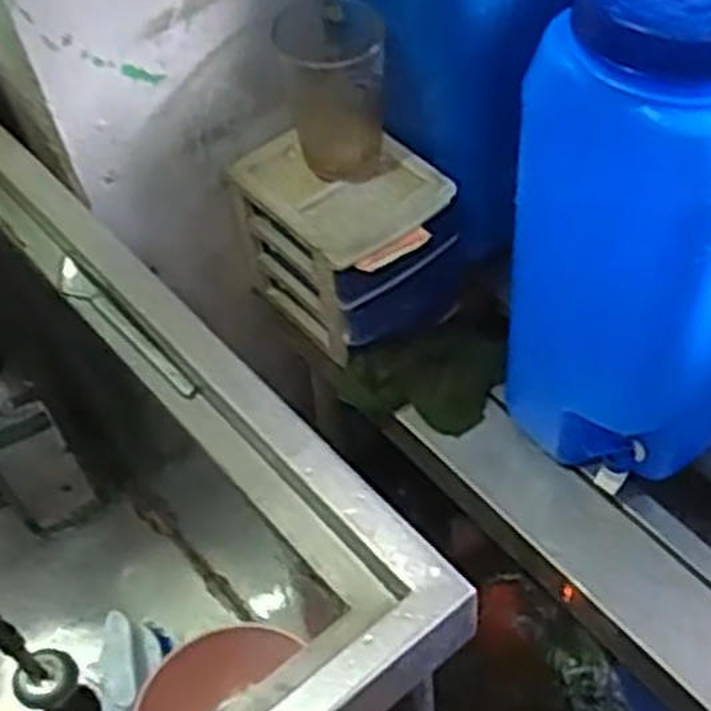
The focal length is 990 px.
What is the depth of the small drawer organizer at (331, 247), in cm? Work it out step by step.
Edges: (242, 229), (461, 229)
Real size ≈ 20.1 cm
Size in pixels = 461 - 242 = 219 px
Depth = focal length · real size / size in pixels = 990 · 20.1 / 219 = 90.9 cm
